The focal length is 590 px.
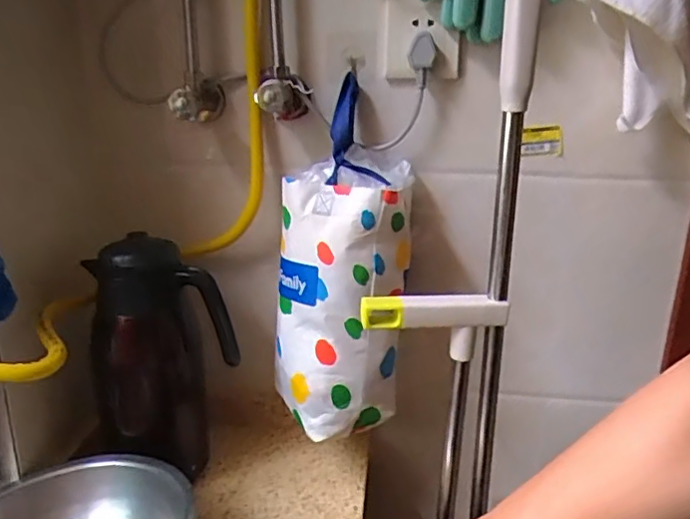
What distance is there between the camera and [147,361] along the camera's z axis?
0.652 meters

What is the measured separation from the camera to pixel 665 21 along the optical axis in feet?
1.813

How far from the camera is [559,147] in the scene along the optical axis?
2.247ft

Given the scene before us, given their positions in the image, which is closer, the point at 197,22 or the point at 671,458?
the point at 671,458

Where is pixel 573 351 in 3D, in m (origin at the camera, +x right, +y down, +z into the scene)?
(0.296, 0.119, 0.762)

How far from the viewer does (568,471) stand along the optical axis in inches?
15.18

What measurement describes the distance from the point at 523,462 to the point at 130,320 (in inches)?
20.89

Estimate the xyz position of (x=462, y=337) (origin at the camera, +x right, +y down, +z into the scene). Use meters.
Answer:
(0.112, 0.075, 0.565)

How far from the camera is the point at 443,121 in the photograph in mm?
682

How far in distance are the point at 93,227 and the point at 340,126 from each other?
363 millimetres

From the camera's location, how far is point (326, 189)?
62.8cm

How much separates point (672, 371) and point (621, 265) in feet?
1.260

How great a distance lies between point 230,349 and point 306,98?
295mm

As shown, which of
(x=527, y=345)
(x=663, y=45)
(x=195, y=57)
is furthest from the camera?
(x=195, y=57)

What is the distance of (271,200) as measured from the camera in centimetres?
75.8

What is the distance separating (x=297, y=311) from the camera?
64.6cm

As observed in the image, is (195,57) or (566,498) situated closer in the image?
(566,498)

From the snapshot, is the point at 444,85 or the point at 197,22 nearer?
the point at 444,85

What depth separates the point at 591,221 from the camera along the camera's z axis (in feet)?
2.332

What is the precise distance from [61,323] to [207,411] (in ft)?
0.766

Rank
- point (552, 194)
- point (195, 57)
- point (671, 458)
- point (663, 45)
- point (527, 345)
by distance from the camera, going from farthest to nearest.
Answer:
point (195, 57) > point (527, 345) > point (552, 194) > point (663, 45) > point (671, 458)

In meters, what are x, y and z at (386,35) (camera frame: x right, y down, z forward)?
(0.046, -0.248, 0.652)

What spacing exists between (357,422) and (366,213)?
0.786 ft
